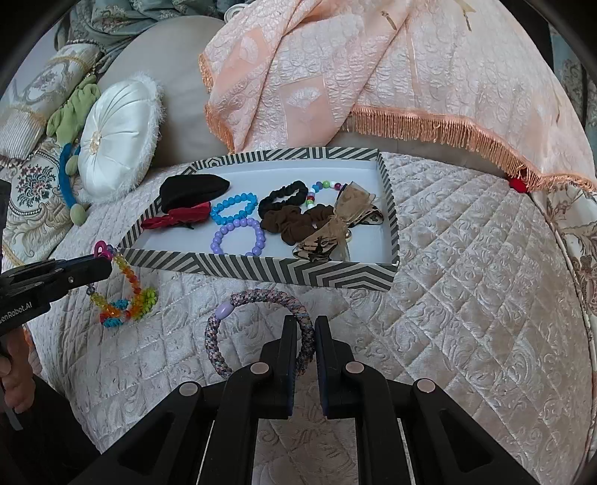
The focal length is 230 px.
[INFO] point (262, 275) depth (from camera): 7.1 inches
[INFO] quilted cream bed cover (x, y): (466, 299)
